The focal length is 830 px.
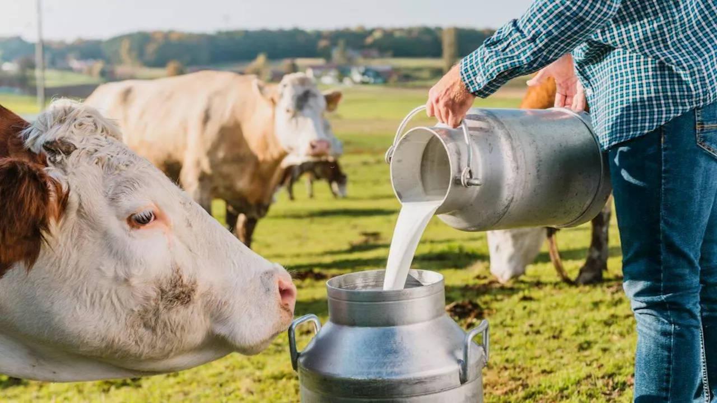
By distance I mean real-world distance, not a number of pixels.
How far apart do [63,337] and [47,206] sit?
38 centimetres

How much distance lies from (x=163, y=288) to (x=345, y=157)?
20.2 metres

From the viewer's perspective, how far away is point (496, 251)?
622 cm

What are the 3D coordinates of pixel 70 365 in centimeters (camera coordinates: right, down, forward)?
(-81, 46, 233)

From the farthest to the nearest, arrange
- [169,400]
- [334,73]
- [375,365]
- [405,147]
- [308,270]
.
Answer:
[334,73], [308,270], [169,400], [405,147], [375,365]

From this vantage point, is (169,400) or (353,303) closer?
(353,303)

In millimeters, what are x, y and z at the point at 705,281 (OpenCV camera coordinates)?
(1025, 236, 2453)

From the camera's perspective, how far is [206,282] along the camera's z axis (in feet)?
7.42

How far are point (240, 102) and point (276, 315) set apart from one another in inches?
237

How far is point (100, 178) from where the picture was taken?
223 cm

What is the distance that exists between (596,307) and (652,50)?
357 centimetres

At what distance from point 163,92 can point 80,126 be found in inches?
246

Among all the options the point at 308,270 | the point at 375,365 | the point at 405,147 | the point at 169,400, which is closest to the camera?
the point at 375,365

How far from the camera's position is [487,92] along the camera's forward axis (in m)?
2.36

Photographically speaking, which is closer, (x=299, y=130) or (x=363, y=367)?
(x=363, y=367)

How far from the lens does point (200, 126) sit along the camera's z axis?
7.81m

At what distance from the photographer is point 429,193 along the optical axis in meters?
2.72

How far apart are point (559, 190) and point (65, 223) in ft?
4.87

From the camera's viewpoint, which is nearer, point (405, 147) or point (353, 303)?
point (353, 303)

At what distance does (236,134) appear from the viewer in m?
7.93

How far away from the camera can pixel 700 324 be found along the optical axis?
233cm

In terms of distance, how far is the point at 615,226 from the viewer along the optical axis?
9.82 metres

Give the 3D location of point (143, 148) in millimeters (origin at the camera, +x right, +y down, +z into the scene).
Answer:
(-2105, -519, 8141)
